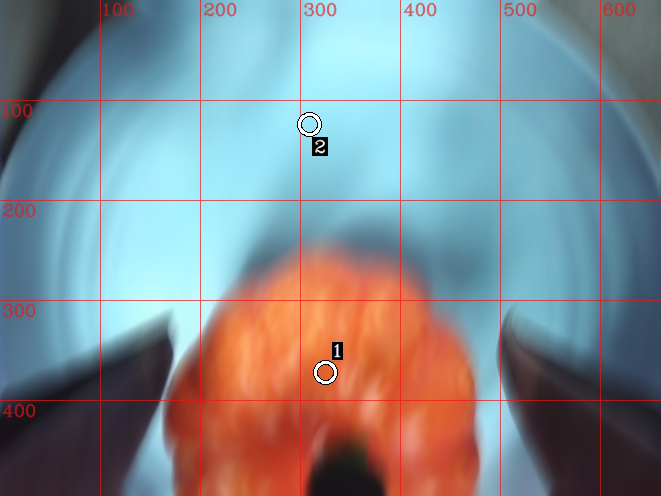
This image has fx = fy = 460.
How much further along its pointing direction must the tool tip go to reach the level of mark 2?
Along where the gripper points, the separation between its tips and mark 2 is 4.6cm.
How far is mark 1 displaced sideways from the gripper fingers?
The side offset from the fingertips to mark 1 works out to 0.3cm left.
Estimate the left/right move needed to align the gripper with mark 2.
Taken left-right from the claw, mark 2 is located 1.0cm left.
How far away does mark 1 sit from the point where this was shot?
The distance from the camera to mark 1 is 10.2cm.
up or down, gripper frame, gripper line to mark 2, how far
The vertical component of mark 2's offset from the gripper axis, in the wrist image, is 5.4cm up.
